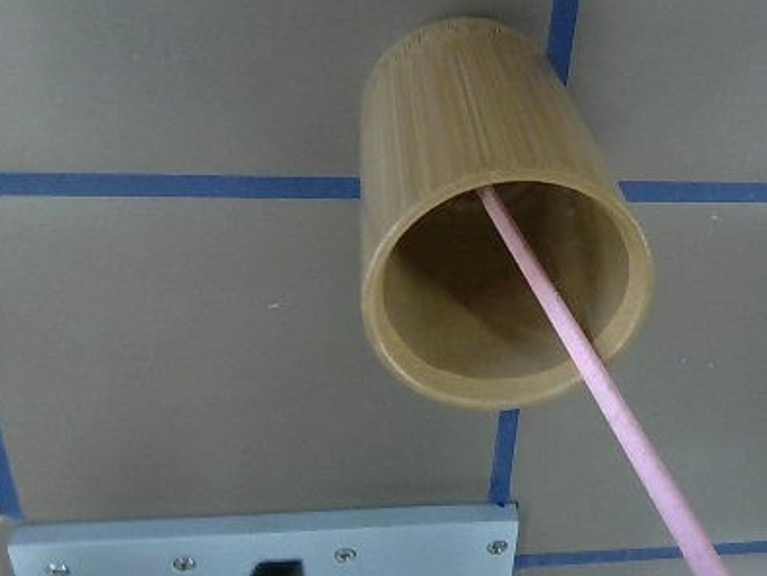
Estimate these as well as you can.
Input: How much left-right adjustment before the fingers are lined up with the chopstick located at (621,423) in cm? Answer in a sentence.
Output: The TCP must translate sideways to align with the chopstick located at (621,423), by 1.9 cm right.
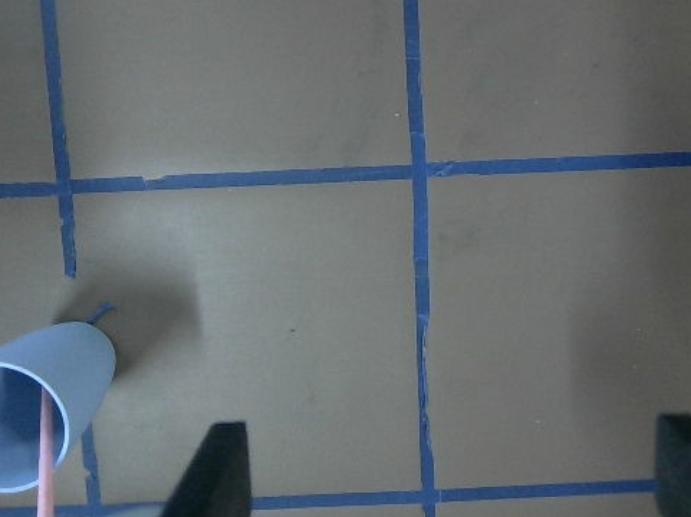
Input: How much left-right adjustment before the fingers are lined up with the stick located at (42,478) in cm? Answer in a sentence.
Output: The TCP must translate sideways to align with the stick located at (42,478), by 20.8 cm left.
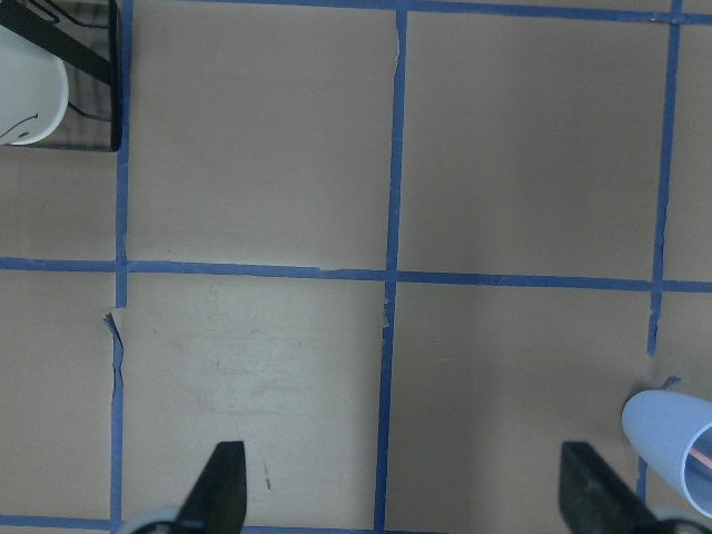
Input: How much left-right adjustment before the fingers are lined up with the cup located at (665,428) in cm? Answer in a sentence.
Output: The TCP must translate sideways to align with the cup located at (665,428), by 22.1 cm right.
